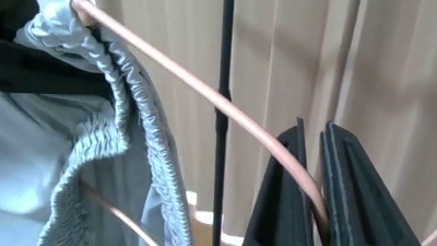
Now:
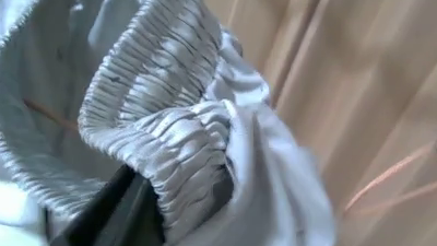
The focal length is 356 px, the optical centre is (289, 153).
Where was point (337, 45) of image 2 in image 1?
[374, 90]
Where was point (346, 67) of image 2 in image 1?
[389, 109]
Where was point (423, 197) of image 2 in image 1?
out of view
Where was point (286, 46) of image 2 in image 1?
[325, 100]
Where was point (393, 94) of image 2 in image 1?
out of view
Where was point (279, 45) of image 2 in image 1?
[318, 100]
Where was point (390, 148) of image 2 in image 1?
out of view
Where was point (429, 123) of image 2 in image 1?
out of view
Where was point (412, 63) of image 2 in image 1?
out of view
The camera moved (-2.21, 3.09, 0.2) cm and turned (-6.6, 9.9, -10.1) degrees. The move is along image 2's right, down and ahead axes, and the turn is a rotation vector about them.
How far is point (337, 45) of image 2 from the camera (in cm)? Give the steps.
In image 1: (374, 90)
Lens distortion: small
Corrected for the turn = (374, 90) rotated by (6.6, -9.9, 10.1) degrees = (326, 60)
Disparity in y = 60 - 45 = 15 px
Pixels from centre = 60 - 153 = -93 px
Depth = (focal length × move down - pixels from centre × move ahead) / disparity = (356 × 3.09 - (-93) × 0.2) / 15 = (1100.04 - (-18.6)) / 15 = 1118.64 / 15 = 74.6 cm
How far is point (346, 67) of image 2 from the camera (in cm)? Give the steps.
In image 1: (389, 109)
Lens distortion: small
Corrected for the turn = (389, 109) rotated by (6.6, -9.9, 10.1) degrees = (336, 82)
Disparity in y = 82 - 67 = 15 px
Pixels from centre = 82 - 153 = -71 px
Depth = (focal length × move down - pixels from centre × move ahead) / disparity = (356 × 3.09 - (-71) × 0.2) / 15 = (1100.04 - (-14.2)) / 15 = 1114.24 / 15 = 74.3 cm
